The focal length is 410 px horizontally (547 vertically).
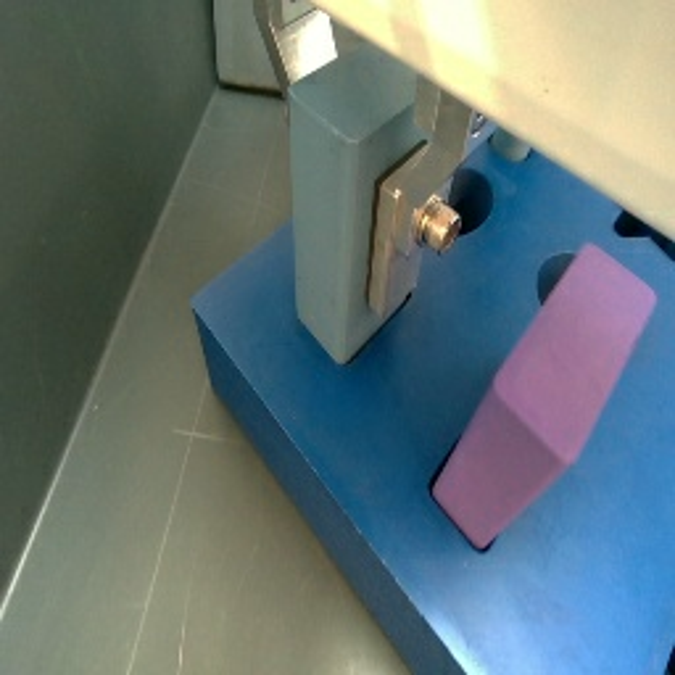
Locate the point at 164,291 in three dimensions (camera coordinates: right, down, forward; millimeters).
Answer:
(-91, -20, 227)

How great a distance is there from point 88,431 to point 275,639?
0.11 metres

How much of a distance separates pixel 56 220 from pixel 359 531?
16.6cm

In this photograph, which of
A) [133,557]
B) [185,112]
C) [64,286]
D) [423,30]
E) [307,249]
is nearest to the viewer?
[423,30]

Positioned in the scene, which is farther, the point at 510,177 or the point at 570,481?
the point at 510,177

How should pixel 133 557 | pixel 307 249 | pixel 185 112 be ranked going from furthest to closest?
pixel 185 112
pixel 133 557
pixel 307 249

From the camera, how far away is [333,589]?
0.540 feet

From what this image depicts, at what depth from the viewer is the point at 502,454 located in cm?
10.5

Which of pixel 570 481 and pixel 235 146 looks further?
pixel 235 146

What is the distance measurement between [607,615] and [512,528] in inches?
1.20

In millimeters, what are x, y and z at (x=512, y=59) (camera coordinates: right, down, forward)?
(29, -33, 64)

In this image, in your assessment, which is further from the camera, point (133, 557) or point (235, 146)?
point (235, 146)

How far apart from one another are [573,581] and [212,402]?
15.4cm

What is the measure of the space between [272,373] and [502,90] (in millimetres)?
107

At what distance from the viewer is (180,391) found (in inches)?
7.88

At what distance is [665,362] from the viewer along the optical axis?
0.16 meters

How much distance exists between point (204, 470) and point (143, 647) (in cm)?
5.4

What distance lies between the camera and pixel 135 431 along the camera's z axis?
0.19 m

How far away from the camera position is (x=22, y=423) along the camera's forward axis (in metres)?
0.17

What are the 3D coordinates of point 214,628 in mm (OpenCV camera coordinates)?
(-44, 83, 156)

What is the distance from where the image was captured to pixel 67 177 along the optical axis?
0.619 feet

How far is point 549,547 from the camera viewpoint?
0.427 feet

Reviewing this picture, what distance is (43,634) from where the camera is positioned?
152 millimetres
